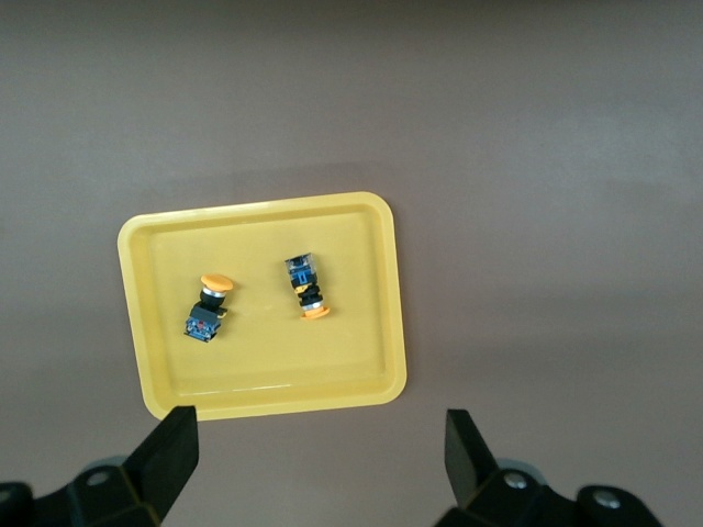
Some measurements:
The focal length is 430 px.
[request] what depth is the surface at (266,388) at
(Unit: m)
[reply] 0.562
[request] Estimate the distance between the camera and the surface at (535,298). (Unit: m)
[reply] 0.546
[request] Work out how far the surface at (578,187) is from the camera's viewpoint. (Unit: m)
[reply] 0.530
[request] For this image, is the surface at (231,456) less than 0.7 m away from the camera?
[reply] Yes
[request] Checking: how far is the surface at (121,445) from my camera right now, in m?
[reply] 0.572
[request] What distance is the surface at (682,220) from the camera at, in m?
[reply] 0.534
